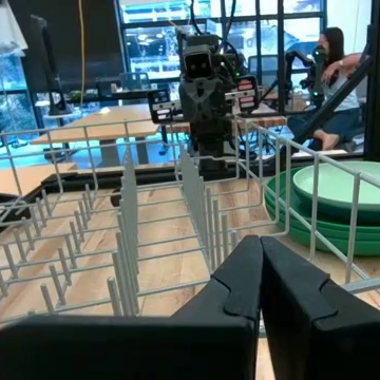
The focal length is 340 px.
Input: Distance of the spot at pixel (256, 309) from the lens?
[A] 1.2 in
[B] 2.5 in
[C] 0.6 in
[D] 0.3 in
Output: B
Input: Distance of the spot at pixel (136, 329) from the lens?
[A] 0.8 in
[B] 1.4 in
Output: B
Input: Distance of the spot at pixel (110, 325) from the lens?
[A] 1.4 in
[B] 2.8 in
Output: A
Input: Distance of the spot at pixel (377, 128) from the lens?
[A] 27.6 in
[B] 16.9 in
Output: A
